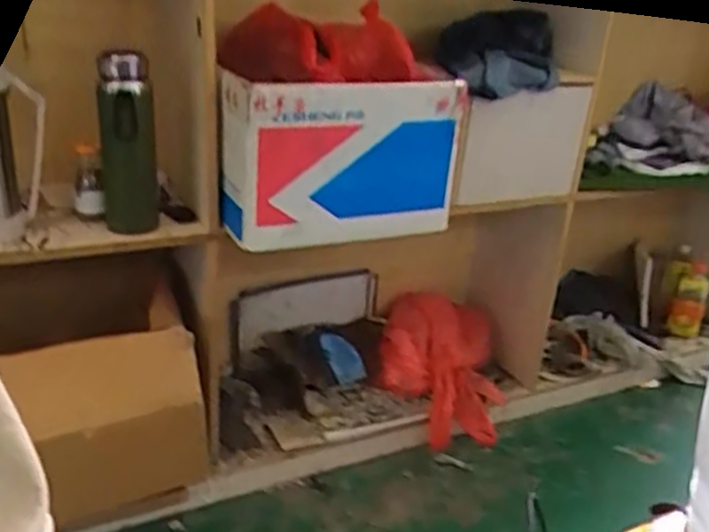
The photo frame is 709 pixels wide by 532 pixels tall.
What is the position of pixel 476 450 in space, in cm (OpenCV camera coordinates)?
(28.8, 43.6, 168.1)

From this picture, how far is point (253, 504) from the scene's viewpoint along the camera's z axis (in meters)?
1.469

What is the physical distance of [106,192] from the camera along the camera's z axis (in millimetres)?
1134

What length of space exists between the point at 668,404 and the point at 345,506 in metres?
0.908

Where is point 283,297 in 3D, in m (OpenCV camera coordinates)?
(-0.163, 0.072, 1.622)

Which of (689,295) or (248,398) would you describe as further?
(689,295)

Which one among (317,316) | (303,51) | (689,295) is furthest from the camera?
(689,295)

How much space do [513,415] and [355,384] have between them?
1.371 ft

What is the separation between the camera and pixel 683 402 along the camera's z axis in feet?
6.029

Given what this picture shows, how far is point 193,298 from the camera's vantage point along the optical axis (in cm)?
127.2

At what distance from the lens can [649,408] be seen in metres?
1.830

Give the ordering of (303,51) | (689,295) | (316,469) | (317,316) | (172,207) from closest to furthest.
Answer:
1. (303,51)
2. (172,207)
3. (316,469)
4. (317,316)
5. (689,295)

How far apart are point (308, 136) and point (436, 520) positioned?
845 millimetres

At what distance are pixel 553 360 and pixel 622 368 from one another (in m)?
0.185

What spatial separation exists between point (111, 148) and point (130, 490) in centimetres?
56.7

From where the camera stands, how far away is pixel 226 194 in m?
1.133

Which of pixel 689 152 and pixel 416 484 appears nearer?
pixel 416 484

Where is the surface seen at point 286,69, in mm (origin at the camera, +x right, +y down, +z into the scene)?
(-108, -311, 1129)

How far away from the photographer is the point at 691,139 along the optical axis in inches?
68.88

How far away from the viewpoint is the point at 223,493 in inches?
55.81

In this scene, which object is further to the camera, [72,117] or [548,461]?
[548,461]

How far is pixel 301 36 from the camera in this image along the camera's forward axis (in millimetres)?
1106

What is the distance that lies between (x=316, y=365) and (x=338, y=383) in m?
0.067
